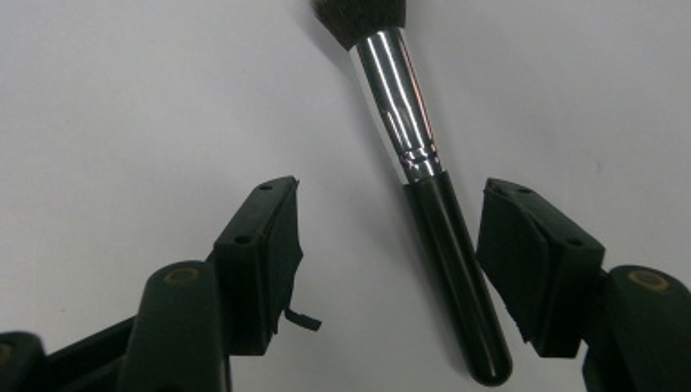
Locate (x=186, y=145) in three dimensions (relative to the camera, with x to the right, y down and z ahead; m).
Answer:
(-0.061, -0.019, 0.152)

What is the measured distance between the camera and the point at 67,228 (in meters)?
0.156

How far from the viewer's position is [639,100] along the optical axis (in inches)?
5.64

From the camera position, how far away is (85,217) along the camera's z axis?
0.155 metres

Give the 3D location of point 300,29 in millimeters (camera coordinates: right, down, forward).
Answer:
(-17, -63, 149)

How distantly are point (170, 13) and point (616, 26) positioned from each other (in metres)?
0.168

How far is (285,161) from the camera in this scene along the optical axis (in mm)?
151

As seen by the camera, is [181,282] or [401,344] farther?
[401,344]

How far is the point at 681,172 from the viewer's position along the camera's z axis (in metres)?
0.143

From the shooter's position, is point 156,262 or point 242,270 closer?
point 242,270

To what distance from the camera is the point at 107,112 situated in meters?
0.153

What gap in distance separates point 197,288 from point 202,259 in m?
0.092

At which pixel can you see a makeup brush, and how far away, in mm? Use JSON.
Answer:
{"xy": [428, 188], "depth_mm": 130}

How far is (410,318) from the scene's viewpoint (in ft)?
0.494

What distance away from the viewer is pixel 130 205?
0.506 feet

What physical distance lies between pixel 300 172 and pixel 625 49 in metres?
0.131

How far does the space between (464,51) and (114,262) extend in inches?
6.20

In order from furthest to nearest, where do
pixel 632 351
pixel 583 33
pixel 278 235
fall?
pixel 583 33
pixel 278 235
pixel 632 351
